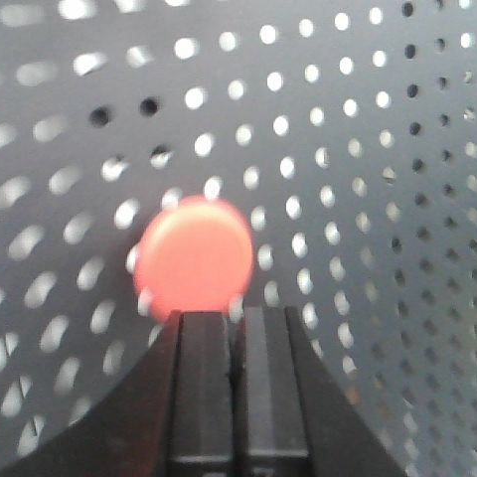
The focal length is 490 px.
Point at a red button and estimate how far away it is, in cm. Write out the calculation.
Position in the image: (194, 265)
Edges: (136, 264), (251, 248)
Size in the image = √((251 − 136)² + (264 − 248)²) = 116 px
Actual size ≈ 3.8 cm
Distance from the camera = focal length × actual size / size in the image = 490 × 3.8 / 116 = 16.1 cm
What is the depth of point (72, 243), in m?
0.155
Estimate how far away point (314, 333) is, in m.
0.205
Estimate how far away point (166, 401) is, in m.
0.076
